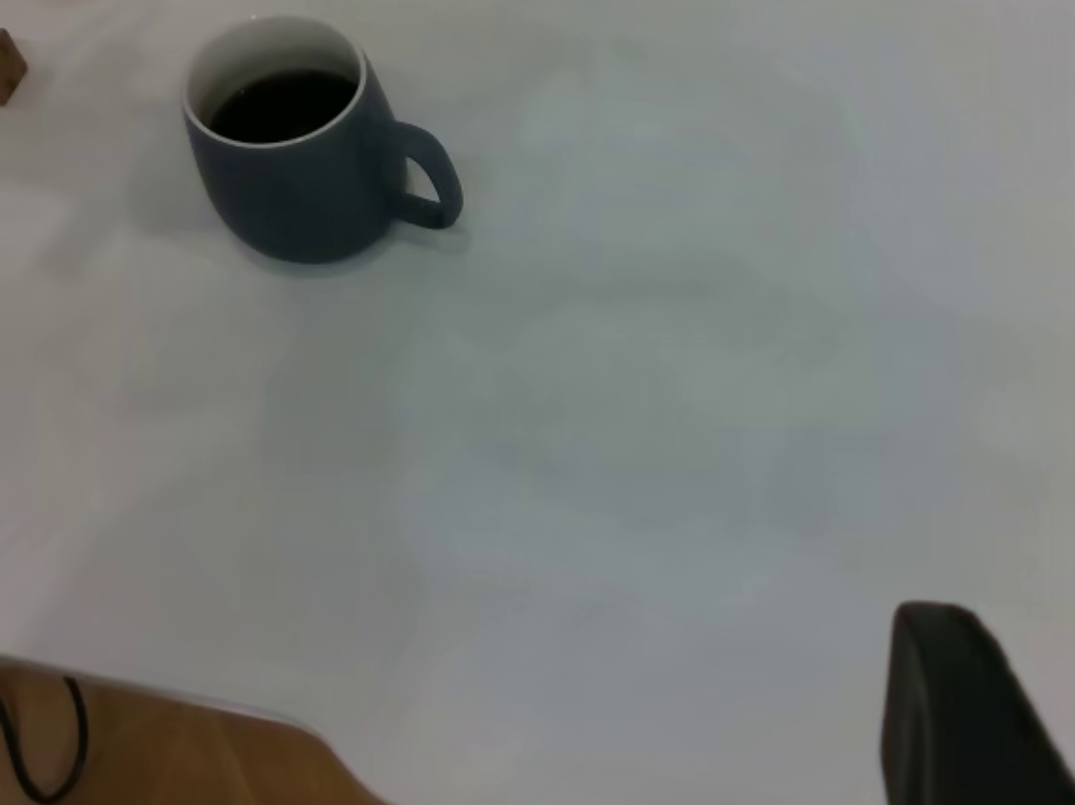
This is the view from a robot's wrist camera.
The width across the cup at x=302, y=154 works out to 4 in.
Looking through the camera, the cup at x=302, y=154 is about 20 in away.
